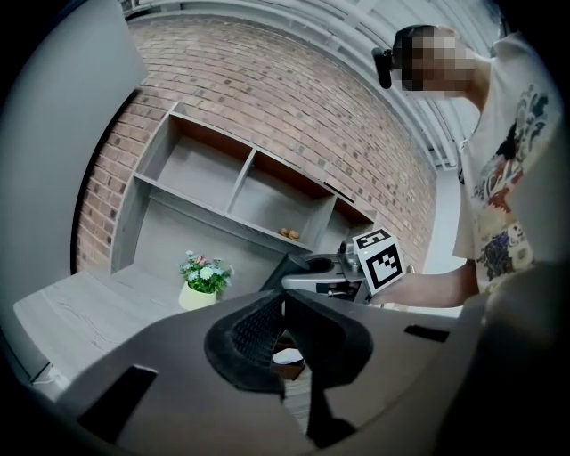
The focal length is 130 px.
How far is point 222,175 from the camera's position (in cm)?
45.0

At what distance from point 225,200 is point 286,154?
316 mm

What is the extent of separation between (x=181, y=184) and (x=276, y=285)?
18.76 inches

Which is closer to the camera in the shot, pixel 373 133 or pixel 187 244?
pixel 187 244

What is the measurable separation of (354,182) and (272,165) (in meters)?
0.48

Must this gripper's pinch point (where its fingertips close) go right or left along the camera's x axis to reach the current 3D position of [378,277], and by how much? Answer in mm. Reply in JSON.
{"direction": "right", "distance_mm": 126}

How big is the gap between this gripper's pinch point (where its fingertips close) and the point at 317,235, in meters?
0.36

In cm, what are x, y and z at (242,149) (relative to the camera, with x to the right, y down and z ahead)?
(-12.8, -23.9, 37.7)

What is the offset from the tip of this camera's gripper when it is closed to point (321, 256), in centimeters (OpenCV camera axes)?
(6.9, 0.8, 15.3)

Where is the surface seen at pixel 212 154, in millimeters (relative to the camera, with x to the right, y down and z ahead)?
(-265, -266, 432)

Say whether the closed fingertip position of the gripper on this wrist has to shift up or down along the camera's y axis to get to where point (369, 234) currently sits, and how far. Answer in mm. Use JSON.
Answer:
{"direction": "up", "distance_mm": 38}

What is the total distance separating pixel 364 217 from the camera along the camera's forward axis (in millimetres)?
523

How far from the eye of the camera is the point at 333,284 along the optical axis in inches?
7.44

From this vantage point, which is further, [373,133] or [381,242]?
[373,133]

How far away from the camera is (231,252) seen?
1.578ft

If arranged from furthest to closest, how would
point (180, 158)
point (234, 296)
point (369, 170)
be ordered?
point (369, 170)
point (234, 296)
point (180, 158)

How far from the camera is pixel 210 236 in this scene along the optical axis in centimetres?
45.3

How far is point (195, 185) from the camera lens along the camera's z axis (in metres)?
0.42

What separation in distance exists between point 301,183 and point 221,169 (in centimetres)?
29.8

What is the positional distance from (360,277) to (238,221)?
310mm

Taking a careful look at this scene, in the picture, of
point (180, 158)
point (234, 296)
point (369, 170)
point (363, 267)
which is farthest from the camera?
point (369, 170)

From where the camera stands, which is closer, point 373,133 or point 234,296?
point 234,296

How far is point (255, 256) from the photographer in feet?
1.67

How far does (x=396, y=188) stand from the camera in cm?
77.9

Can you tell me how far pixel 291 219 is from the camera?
0.54m

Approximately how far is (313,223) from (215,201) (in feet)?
1.22

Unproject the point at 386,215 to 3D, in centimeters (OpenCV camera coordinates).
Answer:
(66.4, -6.5, 75.0)
